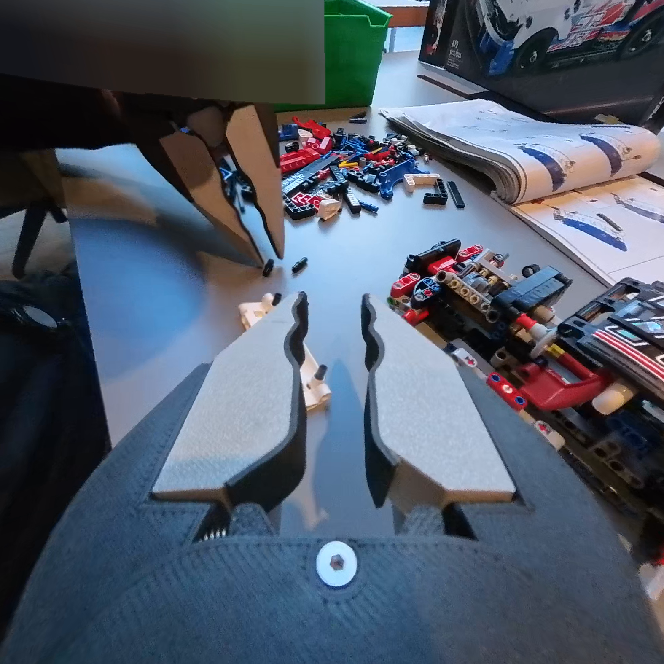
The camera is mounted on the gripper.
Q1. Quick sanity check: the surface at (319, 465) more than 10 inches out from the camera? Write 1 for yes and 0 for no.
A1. 0

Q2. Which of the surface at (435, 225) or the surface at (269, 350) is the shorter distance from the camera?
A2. The surface at (269, 350)

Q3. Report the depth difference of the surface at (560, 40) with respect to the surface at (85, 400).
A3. Approximately 8.7 inches

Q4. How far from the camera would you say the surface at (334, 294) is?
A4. Approximately 10.0 inches

